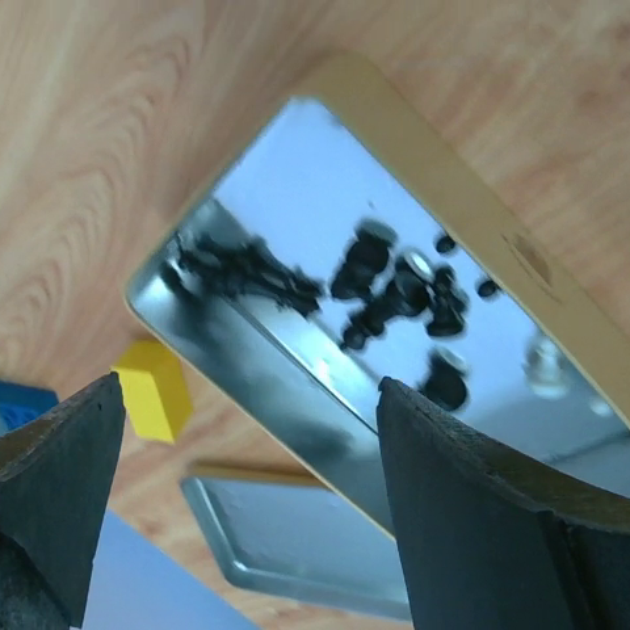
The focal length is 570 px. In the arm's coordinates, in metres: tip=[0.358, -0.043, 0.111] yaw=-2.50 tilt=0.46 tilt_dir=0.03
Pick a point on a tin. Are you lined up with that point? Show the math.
Tin: at (529, 261)
Going straight down, the gripper lands at: (348, 227)
Offset right in the image ≈ 0.065 m
Offset up in the image ≈ 0.010 m, ignoring height (the point only appears below the landing spot because of the viewpoint)
Image right, in the arm's axes = (cos(yaw), sin(yaw)) = (cos(-2.50), sin(-2.50)) = (-0.801, -0.598)
Image up, in the arm's axes = (-sin(yaw), cos(yaw)) = (0.598, -0.801)
Move = offset right · image right + offset up · image up = 0.065 · (-0.801, -0.598) + 0.010 · (0.598, -0.801) = (-0.046, -0.047) m
New position = tip + move = (0.358, -0.043) + (-0.046, -0.047) = (0.312, -0.090) m
Length of the move = √((-0.046)² + (-0.047)²) = 0.066 m
Lined up (within 0.02 m)? 0.066 ≥ 0.02, so no
